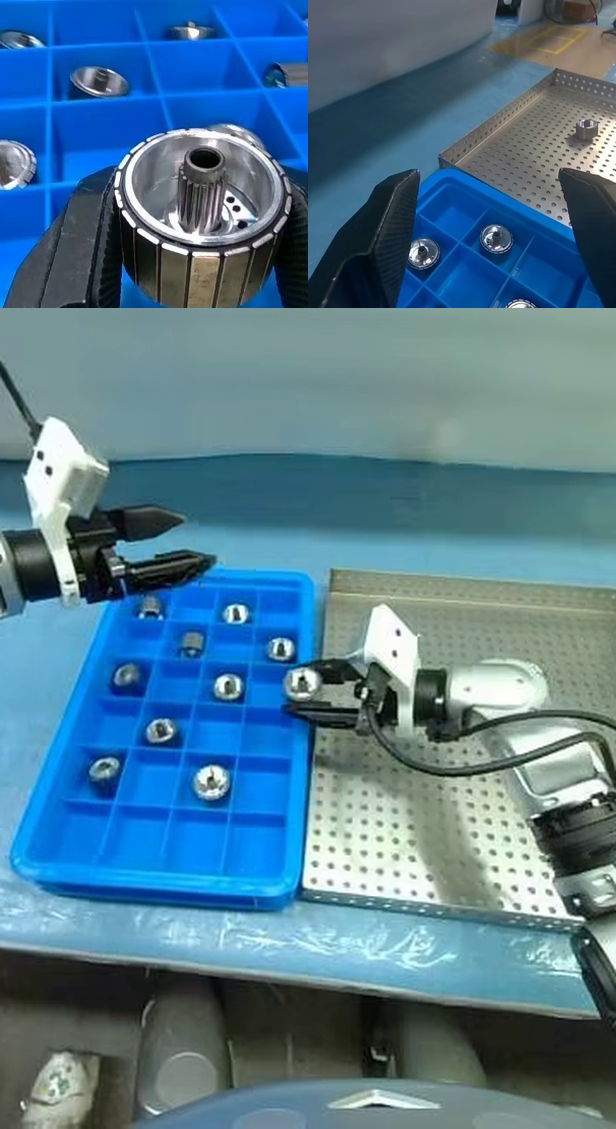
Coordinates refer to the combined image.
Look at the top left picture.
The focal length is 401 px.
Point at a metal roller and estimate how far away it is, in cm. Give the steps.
Position in the image: (201, 219)
Edge pixels: (121, 221), (286, 221)
Size in pixels = 286 − 121 = 165 px
True size ≈ 3.1 cm
Depth = focal length × true size ÷ size in pixels = 401 × 3.1 ÷ 165 = 7.5 cm
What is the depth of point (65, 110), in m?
0.19
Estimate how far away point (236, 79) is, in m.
0.24
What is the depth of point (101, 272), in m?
0.06
